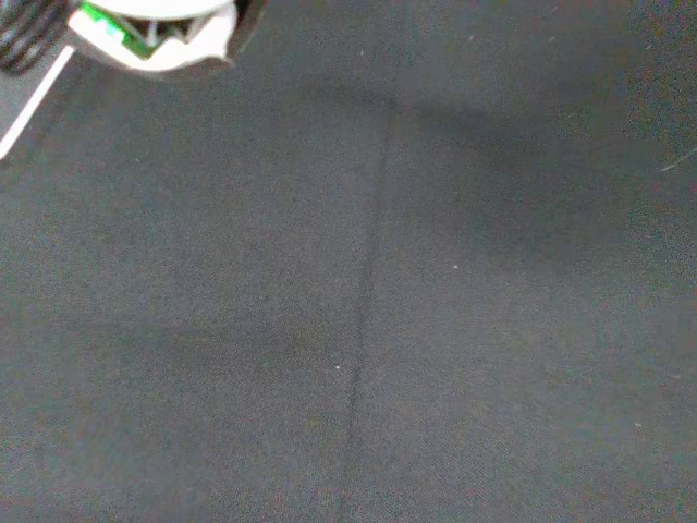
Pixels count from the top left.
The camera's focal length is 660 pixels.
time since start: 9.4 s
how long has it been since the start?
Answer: 9.4 seconds
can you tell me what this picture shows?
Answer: a mostly bare dark cloth surface with a faint crease and some specks, plus part of a white and green device and a dark coil in the top left corner.
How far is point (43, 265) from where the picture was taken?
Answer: ~9.4 inches.
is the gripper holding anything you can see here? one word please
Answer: nothing
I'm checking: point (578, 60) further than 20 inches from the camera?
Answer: No.
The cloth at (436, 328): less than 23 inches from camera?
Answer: Yes.
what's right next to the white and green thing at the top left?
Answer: a dark coiled thing is next to it, at the left edge.
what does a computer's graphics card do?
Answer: it processes and renders the images that get shown on the screen.
